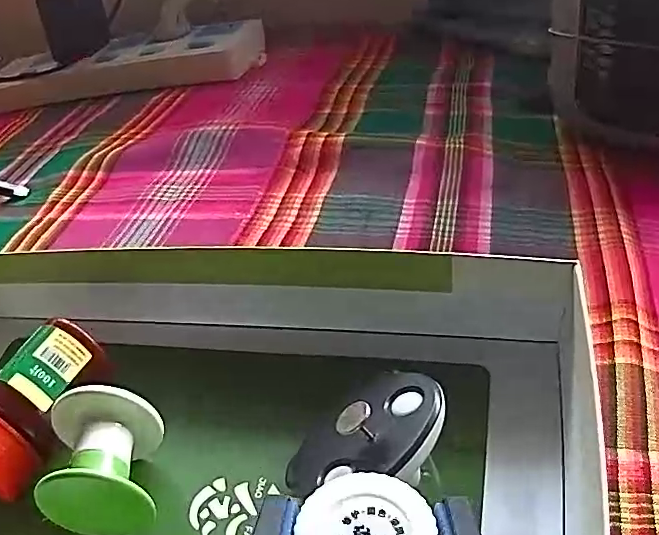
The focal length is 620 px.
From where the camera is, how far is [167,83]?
43.8cm

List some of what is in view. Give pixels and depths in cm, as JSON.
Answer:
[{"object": "green-lined box tray", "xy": [265, 274], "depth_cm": 20.0}, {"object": "red-capped bottle", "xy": [18, 403], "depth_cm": 16.6}, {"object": "black key fob", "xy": [378, 427], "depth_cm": 15.4}, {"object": "green spool", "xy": [96, 458], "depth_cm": 15.0}]

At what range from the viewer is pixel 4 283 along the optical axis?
0.232m

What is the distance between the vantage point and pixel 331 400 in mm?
188

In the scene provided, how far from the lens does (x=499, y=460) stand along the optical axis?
16.3cm

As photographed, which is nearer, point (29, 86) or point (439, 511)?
point (439, 511)

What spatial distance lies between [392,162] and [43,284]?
173 mm

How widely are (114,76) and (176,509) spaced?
37.5 cm

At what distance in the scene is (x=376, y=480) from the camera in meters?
0.112

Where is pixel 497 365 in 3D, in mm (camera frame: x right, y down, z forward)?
(53, 30, 189)

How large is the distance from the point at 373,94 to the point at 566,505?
0.956 feet

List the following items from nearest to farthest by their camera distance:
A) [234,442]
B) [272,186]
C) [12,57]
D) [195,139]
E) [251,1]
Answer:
[234,442] → [272,186] → [195,139] → [251,1] → [12,57]

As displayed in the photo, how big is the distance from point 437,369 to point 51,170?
0.922 feet

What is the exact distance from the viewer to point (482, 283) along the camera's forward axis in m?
0.183

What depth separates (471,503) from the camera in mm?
154

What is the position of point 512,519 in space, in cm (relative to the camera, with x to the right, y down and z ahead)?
(4.9, 6.6, 14.9)

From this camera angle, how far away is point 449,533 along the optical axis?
0.100 m

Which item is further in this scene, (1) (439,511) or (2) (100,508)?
(2) (100,508)
